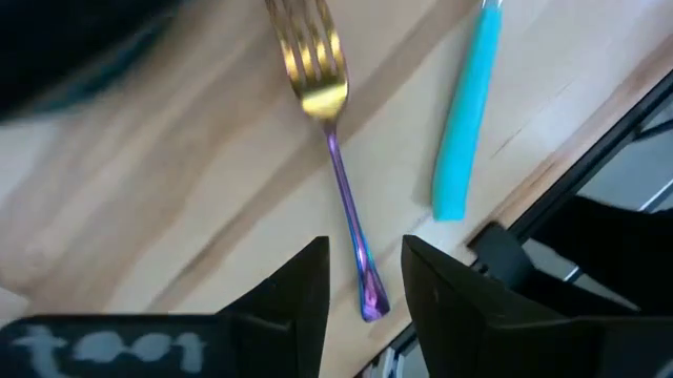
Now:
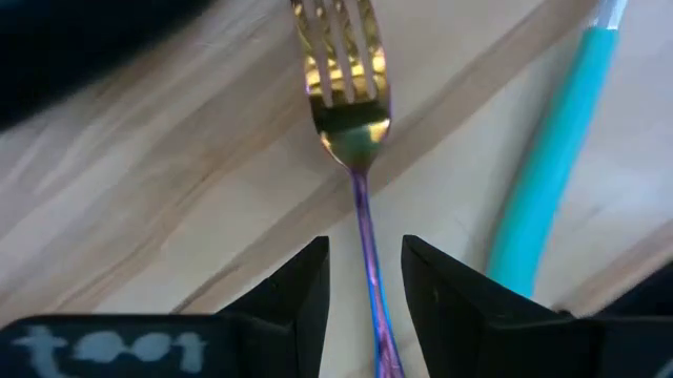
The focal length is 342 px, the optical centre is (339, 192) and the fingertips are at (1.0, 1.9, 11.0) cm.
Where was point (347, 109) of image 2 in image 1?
[316, 84]
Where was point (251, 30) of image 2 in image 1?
[238, 28]
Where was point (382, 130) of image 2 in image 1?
[342, 98]
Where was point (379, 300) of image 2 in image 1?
[359, 237]
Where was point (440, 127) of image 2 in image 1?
[384, 91]
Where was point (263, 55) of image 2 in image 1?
[249, 46]
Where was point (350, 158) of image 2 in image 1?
[322, 121]
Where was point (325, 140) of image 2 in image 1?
[303, 108]
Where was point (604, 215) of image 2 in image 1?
[512, 145]
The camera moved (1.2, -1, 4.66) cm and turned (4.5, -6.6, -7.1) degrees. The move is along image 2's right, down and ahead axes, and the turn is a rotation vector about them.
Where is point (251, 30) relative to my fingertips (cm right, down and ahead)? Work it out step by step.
In image 1: (238, 28)
Lens distortion: small
Corrected for the turn = (238, 28) rotated by (-4.5, 6.6, 7.1) degrees = (300, 55)
Shift in x = 300 − 251 = 49 px
Pixels from centre = 300 − 339 = -39 px
Depth = (focal length × move right − pixels from centre × move ahead) ÷ shift = (342 × 1.2 − (-39) × 4.66) ÷ 49 = (410.4 − (-181.74)) ÷ 49 = 592.14 ÷ 49 = 12.1 cm
Right of the camera = (x − centre x) × depth ÷ focal length = (251 − 339) × 12.1 ÷ 342 = -3.1 cm
Down from the camera = (y − centre y) × depth ÷ focal length = (30 − 192) × 12.1 ÷ 342 = -5.7 cm
From the fingertips = (right, down, depth) − fingertips = (-3.1, -5.7, 12.1) − (1.0, 1.9, 11.0) = (-4.1, -7.6, 1.1) cm
Would closing now pinch that exact spot? no
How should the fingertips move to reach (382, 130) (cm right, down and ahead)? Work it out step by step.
In image 1: (342, 98)
Lens distortion: small
Corrected for the turn = (342, 98) rotated by (-4.5, 6.6, 7.1) degrees = (391, 129)
Shift in x = 391 − 382 = 9 px, too small to triangulate
Estimated depth ≈ 12.2 cm
Right of the camera = (x − centre x) × depth ÷ focal length = (382 − 339) × 12.2 ÷ 342 = 1.5 cm
Down from the camera = (y − centre y) × depth ÷ focal length = (130 − 192) × 12.2 ÷ 342 = -2.2 cm
From the fingertips = (right, down, depth) − fingertips = (1.5, -2.2, 12.2) − (1.0, 1.9, 11.0) = (0.5, -4.1, 1.2) cm
Would closing now pinch that exact spot? no
